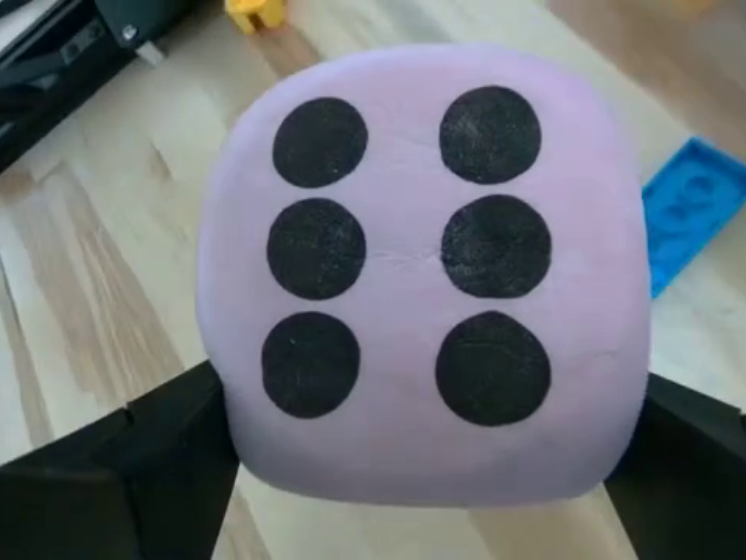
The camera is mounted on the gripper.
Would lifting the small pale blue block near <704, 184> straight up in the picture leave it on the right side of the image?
Yes.
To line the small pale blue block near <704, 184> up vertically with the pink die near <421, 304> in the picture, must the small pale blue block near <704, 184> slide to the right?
No.
